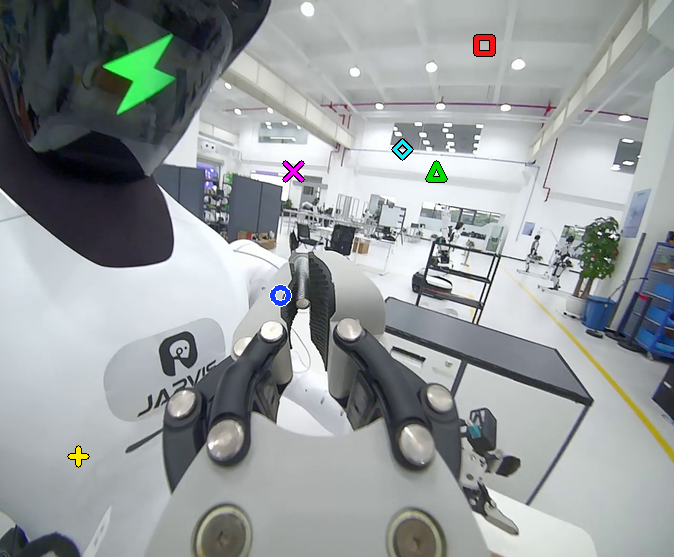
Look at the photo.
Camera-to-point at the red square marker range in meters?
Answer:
Around 3.75 meters
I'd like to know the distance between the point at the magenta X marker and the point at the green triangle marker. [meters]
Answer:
Around 3.65 meters
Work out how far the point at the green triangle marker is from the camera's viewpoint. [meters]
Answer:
Around 6.17 meters
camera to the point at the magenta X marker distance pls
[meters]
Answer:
Around 6.63 meters
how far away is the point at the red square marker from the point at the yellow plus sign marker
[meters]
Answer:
Around 5.85 meters
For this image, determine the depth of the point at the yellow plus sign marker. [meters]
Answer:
Around 0.15 meters
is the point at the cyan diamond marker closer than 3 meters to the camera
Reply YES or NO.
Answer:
NO
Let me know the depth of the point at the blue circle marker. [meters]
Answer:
Around 0.11 meters
